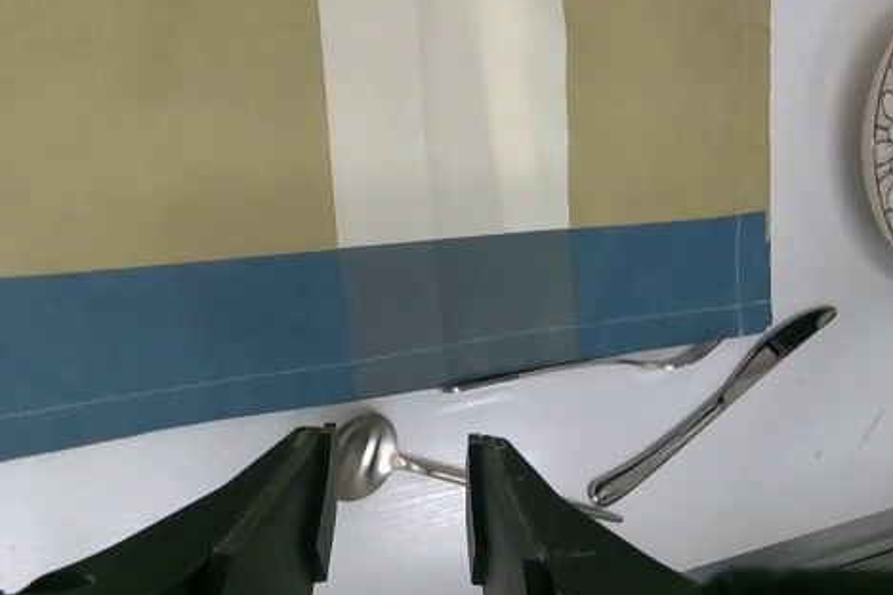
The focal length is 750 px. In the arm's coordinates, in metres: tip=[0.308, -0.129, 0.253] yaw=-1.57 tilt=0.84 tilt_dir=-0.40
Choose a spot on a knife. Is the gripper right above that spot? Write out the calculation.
Knife: pixel (781, 340)
Spot straight below the gripper: (227, 342)
Error right in the picture ≈ 0.365 m
Error up in the picture ≈ -0.010 m
Picture right, in the arm's axes = (cos(yaw), sin(yaw)) = (cos(-1.57), sin(-1.57)) = (0.001, -1.000)
Picture up, in the arm's axes = (-sin(yaw), cos(yaw)) = (1.000, 0.001)
Move = error right × picture right + error up × picture up = 0.365 × (0.001, -1.000) + (-0.010) × (1.000, 0.001) = (-0.010, -0.365) m
New position = tip + move = (0.308, -0.129) + (-0.010, -0.365) = (0.298, -0.494) m
Length of the move = √((-0.010)² + (-0.365)²) = 0.365 m
Lined up (within 0.02 m)? 0.365 ≥ 0.02, so no
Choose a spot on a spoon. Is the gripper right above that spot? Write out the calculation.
Spoon: pixel (371, 454)
Spot straight below the gripper: (227, 342)
Error right in the picture ≈ 0.072 m
Error up in the picture ≈ -0.061 m
Picture right, in the arm's axes = (cos(yaw), sin(yaw)) = (cos(-1.57), sin(-1.57)) = (0.001, -1.000)
Picture up, in the arm's axes = (-sin(yaw), cos(yaw)) = (1.000, 0.001)
Move = error right × picture right + error up × picture up = 0.072 × (0.001, -1.000) + (-0.061) × (1.000, 0.001) = (-0.061, -0.072) m
New position = tip + move = (0.308, -0.129) + (-0.061, -0.072) = (0.247, -0.201) m
Length of the move = √((-0.061)² + (-0.072)²) = 0.094 m
Lined up (within 0.02 m)? 0.094 ≥ 0.02, so no
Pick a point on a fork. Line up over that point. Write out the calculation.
Fork: pixel (701, 349)
Spot straight below the gripper: (227, 342)
Error right in the picture ≈ 0.296 m
Error up in the picture ≈ -0.014 m
Picture right, in the arm's axes = (cos(yaw), sin(yaw)) = (cos(-1.57), sin(-1.57)) = (0.001, -1.000)
Picture up, in the arm's axes = (-sin(yaw), cos(yaw)) = (1.000, 0.001)
Move = error right × picture right + error up × picture up = 0.296 × (0.001, -1.000) + (-0.014) × (1.000, 0.001) = (-0.014, -0.296) m
New position = tip + move = (0.308, -0.129) + (-0.014, -0.296) = (0.294, -0.425) m
Length of the move = √((-0.014)² + (-0.296)²) = 0.296 m
Lined up before moving (within 0.02 m)? 0.296 ≥ 0.02, so no
